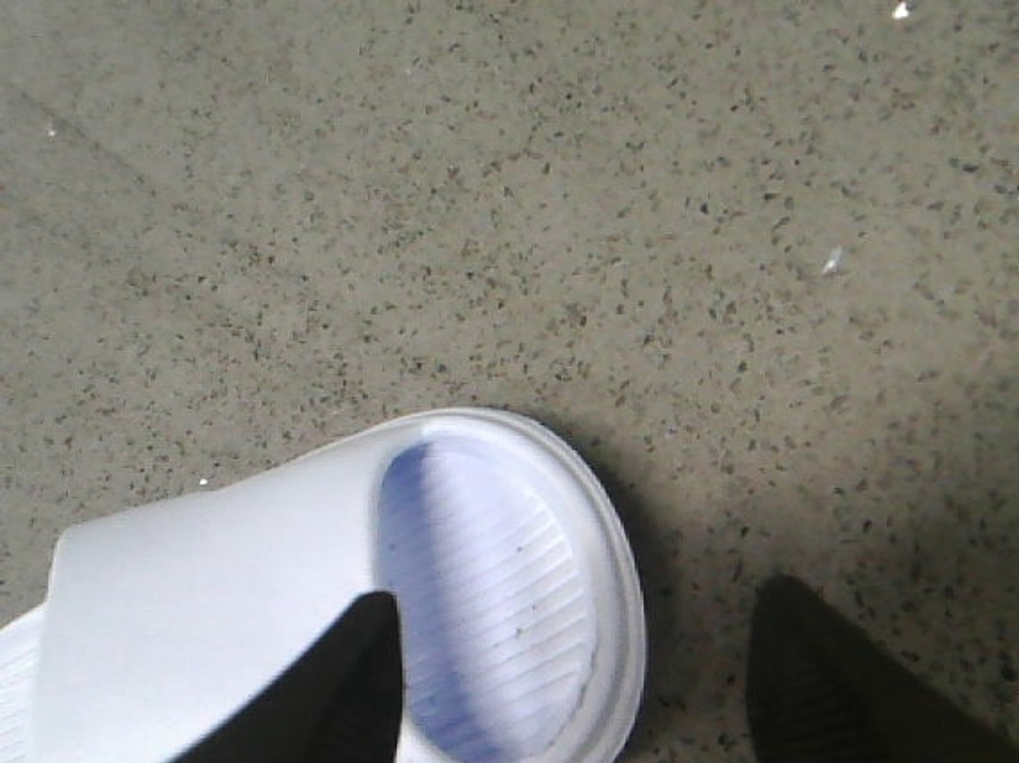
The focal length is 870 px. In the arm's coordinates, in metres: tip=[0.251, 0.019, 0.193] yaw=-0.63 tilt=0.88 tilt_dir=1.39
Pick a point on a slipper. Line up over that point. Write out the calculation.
Slipper: at (185, 603)
Where the gripper would land: (759, 692)
Error right in the image: about -0.108 m
Error up in the image: about 0.023 m
Image right, in the arm's axes = (cos(yaw), sin(yaw)) = (cos(-0.63), sin(-0.63)) = (0.808, -0.589)
Image up, in the arm's axes = (-sin(yaw), cos(yaw)) = (0.589, 0.808)
Move = error right * image right + error up * image up = -0.108 * (0.808, -0.589) + 0.023 * (0.589, 0.808) = (-0.074, 0.082) m
Target = tip + move = (0.251, 0.019) + (-0.074, 0.082) = (0.177, 0.101) m
Length of the move = sqrt((-0.074)^2 + 0.082^2) = 0.110 m
Lined up before the move (within 0.02 m)? 0.110 >= 0.02, so no
